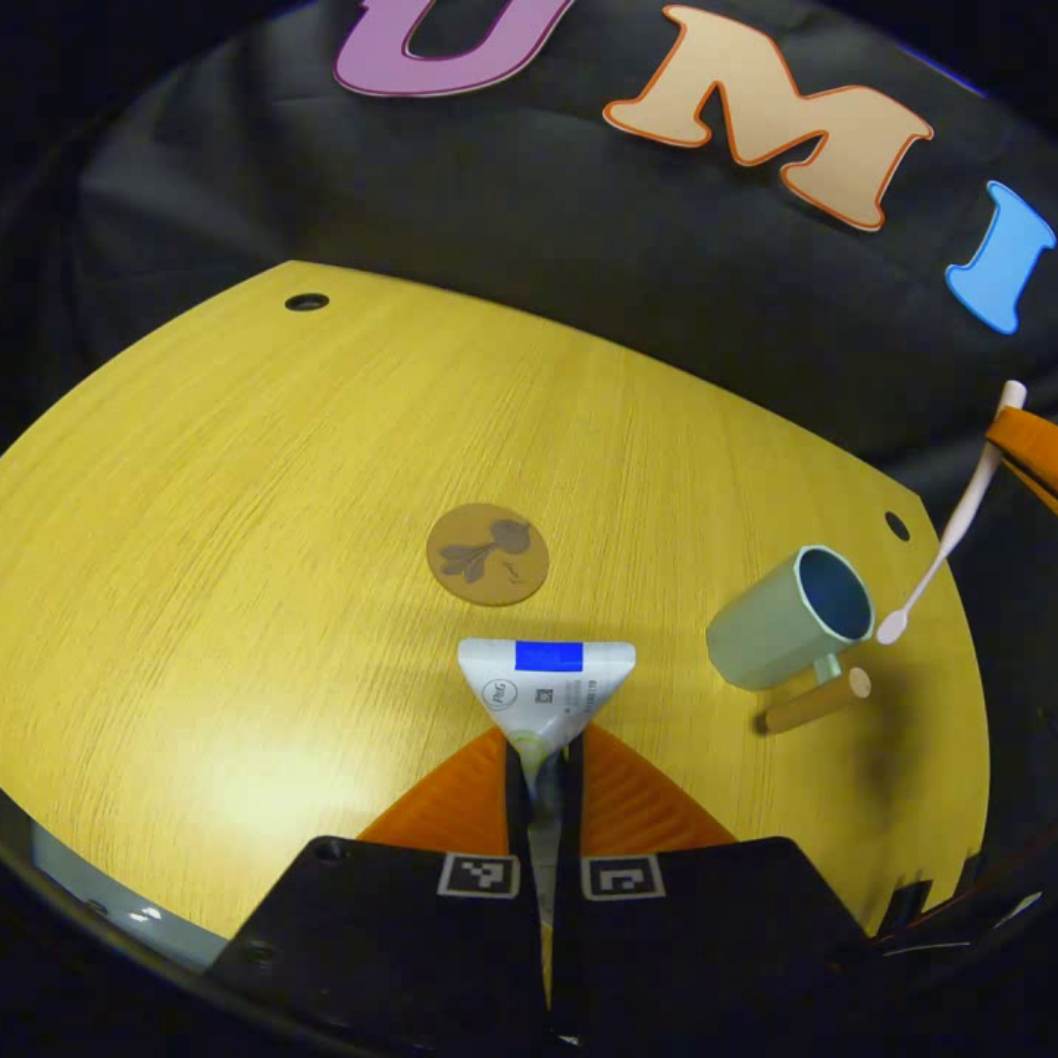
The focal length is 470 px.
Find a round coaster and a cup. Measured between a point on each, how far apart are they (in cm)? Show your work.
Round coaster: at (485, 553), depth ~ 30.6 cm
Cup: at (798, 619), depth ~ 23.8 cm
Gap in the image plane ~ 18.8 cm
Depth gap = 30.6 - 23.8 = 6.8 cm
Total distance = sqrt(gap in the image plane**2 + depth gap**2) = sqrt(18.8**2 + 6.8**2) = 20.0 cm
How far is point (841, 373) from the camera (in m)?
0.515
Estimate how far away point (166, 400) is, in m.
0.291
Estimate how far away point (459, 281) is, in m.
0.510
